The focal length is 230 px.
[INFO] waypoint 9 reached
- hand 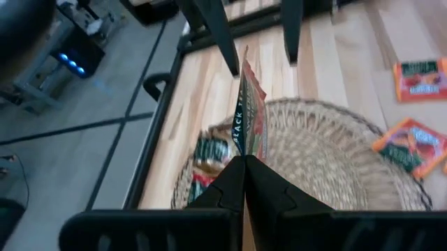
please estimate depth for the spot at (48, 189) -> Depth: 206.3 cm.
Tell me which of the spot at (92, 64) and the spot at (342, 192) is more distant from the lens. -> It would be the spot at (92, 64).
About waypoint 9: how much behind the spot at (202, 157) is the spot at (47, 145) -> 216.5 cm behind.
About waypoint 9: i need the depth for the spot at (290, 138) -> I'd say 38.3 cm.
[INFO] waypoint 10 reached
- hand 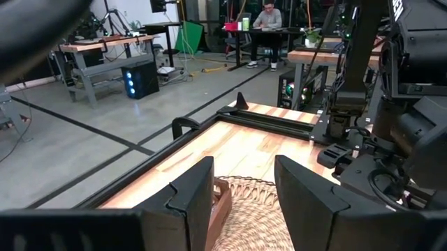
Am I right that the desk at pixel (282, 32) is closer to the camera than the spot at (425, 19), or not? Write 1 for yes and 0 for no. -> 0
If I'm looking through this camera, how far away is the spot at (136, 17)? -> I'd estimate 393.2 cm.
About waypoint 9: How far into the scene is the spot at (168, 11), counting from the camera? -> Estimated at 18.7 cm.
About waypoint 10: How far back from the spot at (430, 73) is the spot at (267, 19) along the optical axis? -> It's 360.6 cm deeper.
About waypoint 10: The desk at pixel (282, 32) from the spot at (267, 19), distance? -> That's roughly 53.2 cm.
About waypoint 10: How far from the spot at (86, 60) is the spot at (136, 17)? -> ~140.1 cm
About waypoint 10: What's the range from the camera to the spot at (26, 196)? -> The spot at (26, 196) sits about 162.1 cm away.
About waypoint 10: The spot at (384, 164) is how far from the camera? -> 28.3 cm or so.
